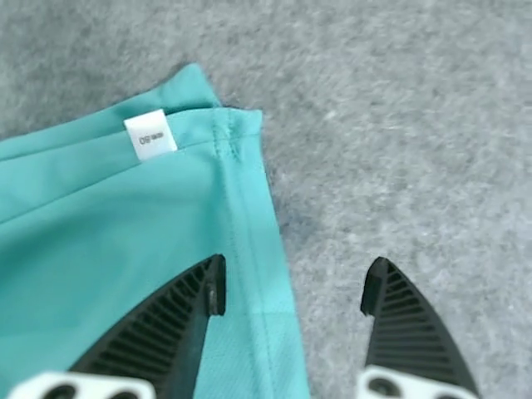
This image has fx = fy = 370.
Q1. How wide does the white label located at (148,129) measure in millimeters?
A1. 16 millimetres

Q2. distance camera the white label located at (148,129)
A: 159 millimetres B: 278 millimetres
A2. A

